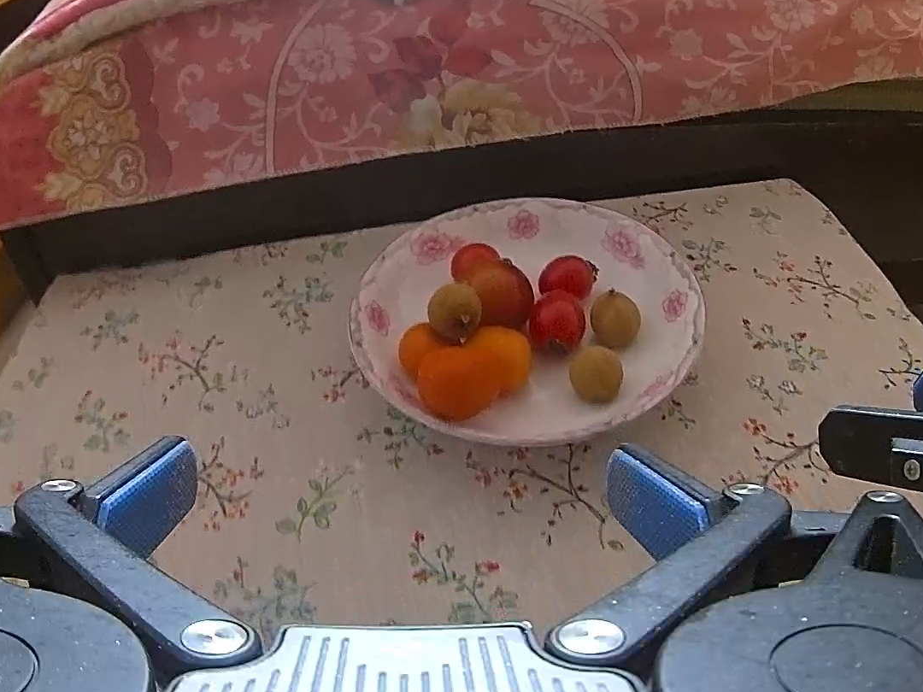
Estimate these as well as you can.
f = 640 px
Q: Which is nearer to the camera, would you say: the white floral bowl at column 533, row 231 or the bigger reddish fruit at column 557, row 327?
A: bigger reddish fruit
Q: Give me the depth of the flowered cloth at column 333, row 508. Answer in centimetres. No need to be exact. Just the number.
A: 28
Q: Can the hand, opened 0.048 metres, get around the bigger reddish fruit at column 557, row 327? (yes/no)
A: yes
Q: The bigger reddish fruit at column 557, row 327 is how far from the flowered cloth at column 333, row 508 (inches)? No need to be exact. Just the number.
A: 5
